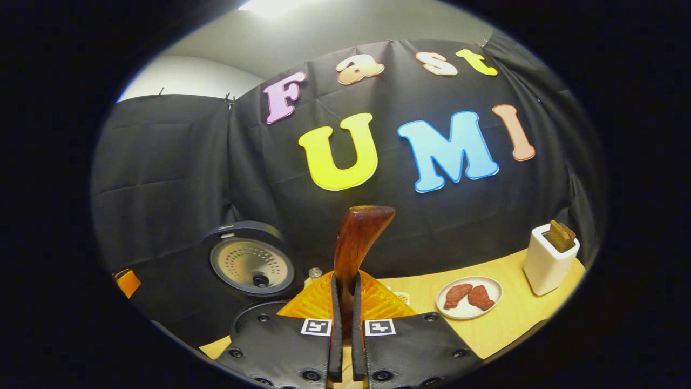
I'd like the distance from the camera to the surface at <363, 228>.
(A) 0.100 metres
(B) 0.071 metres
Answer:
(A)
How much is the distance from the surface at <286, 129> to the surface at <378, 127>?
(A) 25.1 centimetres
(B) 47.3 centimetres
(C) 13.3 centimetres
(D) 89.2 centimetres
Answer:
(B)
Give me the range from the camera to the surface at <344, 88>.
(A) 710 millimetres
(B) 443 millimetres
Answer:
(A)
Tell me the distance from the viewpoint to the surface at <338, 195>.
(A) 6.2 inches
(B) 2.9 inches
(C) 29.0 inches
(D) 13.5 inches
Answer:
(C)
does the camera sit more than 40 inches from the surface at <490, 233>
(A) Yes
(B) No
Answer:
(B)
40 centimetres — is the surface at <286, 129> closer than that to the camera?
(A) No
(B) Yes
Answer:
(A)
